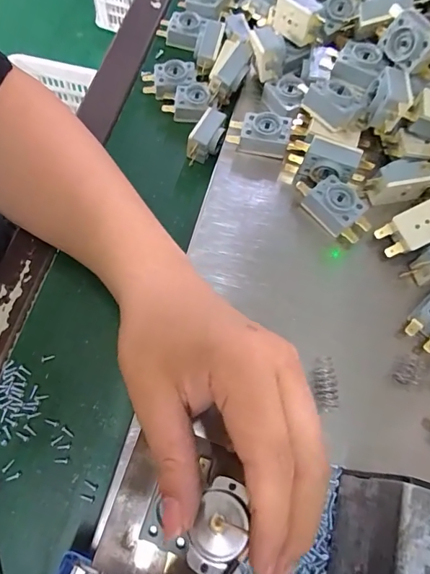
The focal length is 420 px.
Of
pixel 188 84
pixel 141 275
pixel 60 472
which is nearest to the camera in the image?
pixel 141 275

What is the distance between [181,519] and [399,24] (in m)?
0.356

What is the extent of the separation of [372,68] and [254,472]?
31.0 centimetres

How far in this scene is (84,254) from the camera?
277 mm

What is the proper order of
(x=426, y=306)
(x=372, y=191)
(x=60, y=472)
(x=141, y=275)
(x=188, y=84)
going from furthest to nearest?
(x=188, y=84) > (x=372, y=191) > (x=426, y=306) > (x=60, y=472) > (x=141, y=275)

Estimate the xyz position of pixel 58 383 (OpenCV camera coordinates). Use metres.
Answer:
(-0.112, 0.068, 0.287)

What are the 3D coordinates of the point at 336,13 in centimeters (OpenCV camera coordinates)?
(9.8, -22.8, 36.8)

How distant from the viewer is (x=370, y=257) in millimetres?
332

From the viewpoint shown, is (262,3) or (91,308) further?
(262,3)

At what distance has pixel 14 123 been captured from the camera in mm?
273

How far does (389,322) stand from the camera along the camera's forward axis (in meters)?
0.312

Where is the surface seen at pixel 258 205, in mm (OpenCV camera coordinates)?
(31, -63, 333)

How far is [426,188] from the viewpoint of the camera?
13.09 inches

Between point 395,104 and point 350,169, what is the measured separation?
1.94 inches

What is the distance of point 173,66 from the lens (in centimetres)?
38.2

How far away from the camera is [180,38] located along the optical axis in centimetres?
41.0

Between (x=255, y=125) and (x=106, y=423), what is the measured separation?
0.822ft

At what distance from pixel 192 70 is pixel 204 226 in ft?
0.550

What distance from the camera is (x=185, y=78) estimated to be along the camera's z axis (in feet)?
1.245

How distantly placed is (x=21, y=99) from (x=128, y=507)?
271 mm

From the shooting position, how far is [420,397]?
302 mm

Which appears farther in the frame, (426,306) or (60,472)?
(426,306)

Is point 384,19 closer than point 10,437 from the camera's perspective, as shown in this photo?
No
